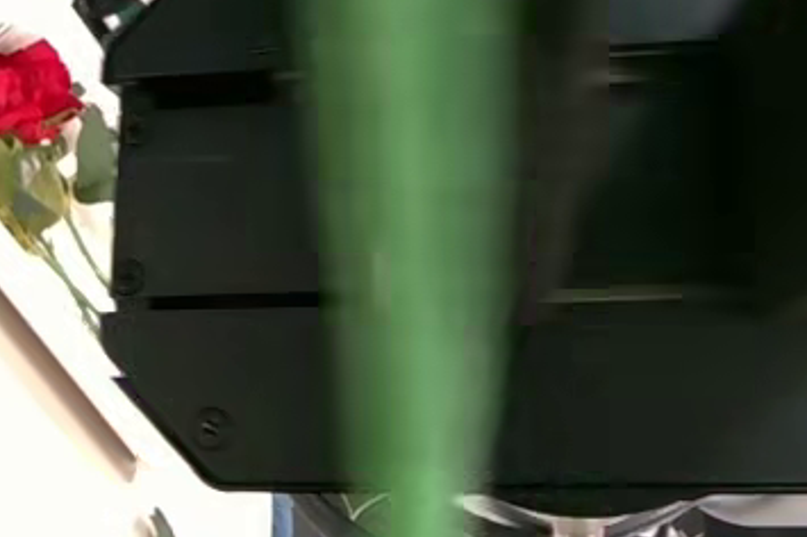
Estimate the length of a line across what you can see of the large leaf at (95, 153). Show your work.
True size ≈ 8.2 cm
Endpoints: (95, 108), (95, 201)
Size in pixels = 201 - 108 = 93 px
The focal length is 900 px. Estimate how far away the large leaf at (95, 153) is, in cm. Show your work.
Distance = focal length · true size / size in pixels = 900 · 8.2 / 93 = 79.4 cm
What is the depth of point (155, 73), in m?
0.105
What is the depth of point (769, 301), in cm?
8.5
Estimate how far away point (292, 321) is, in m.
0.096
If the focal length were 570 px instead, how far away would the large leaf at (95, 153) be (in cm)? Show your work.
Distance = focal length · true size / size in pixels = 570 · 8.2 / 93 = 50.3 cm
